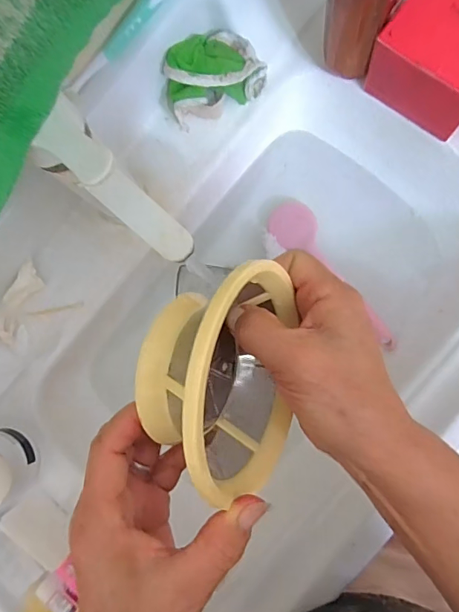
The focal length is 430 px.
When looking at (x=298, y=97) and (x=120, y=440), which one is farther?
(x=298, y=97)

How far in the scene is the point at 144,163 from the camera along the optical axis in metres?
0.45

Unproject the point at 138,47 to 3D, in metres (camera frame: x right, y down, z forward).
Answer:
(-0.083, -0.236, 0.392)

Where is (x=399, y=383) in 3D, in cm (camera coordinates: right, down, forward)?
(16.7, 7.6, 42.2)

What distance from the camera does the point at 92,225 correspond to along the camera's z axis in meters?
0.46

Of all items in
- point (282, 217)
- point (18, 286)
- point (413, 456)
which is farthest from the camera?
point (282, 217)

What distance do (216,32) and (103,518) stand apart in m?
0.44

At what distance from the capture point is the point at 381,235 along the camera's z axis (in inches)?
20.13

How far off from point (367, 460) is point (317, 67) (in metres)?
0.40

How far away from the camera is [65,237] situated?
0.46m

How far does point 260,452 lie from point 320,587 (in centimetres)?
22.7

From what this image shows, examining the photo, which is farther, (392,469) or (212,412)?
(212,412)

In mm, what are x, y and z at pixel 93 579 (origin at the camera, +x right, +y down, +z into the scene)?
(-64, 128, 202)

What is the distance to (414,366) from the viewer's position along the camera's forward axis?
424 millimetres

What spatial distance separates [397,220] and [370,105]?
12.9 cm

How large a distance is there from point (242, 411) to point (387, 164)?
346mm

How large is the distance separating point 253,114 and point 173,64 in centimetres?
9.4

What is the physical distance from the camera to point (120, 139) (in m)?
0.44

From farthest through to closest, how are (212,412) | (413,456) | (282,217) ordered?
(282,217)
(212,412)
(413,456)

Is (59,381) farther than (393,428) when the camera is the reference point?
Yes

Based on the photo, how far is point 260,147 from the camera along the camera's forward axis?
1.602ft

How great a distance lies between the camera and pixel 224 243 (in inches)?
21.96

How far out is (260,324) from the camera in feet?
0.73
